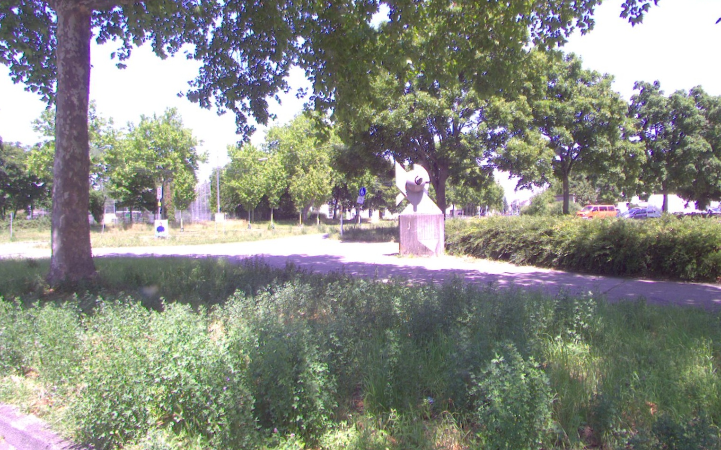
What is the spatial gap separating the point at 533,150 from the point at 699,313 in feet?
53.5

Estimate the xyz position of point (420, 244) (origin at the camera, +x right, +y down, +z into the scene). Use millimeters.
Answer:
(2052, 638, 15689)

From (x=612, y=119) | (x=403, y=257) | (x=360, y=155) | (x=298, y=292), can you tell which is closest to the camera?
(x=298, y=292)

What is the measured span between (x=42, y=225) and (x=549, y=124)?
1914 inches

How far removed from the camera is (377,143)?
23.4m

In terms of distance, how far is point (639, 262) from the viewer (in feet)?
32.2

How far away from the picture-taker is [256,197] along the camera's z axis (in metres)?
51.0

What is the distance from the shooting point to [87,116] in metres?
8.70

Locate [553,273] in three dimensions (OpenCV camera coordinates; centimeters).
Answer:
(466, 114, 1101)

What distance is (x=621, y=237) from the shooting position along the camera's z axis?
33.1ft

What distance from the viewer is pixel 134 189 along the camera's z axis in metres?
65.5

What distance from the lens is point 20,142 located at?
58.5 meters

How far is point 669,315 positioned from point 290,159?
5956 cm

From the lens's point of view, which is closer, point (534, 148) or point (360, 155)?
point (534, 148)

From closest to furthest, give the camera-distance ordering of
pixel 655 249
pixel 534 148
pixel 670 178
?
pixel 655 249
pixel 534 148
pixel 670 178

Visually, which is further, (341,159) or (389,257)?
(341,159)

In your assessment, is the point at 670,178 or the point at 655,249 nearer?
the point at 655,249

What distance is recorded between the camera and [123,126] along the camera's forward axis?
55816 millimetres

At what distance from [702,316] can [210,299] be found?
7.18 m

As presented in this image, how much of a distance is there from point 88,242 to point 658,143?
105 feet

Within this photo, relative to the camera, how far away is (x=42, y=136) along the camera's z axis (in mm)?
47651

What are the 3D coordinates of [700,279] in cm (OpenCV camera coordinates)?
(702, 108, 927)

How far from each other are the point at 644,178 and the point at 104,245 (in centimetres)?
3476
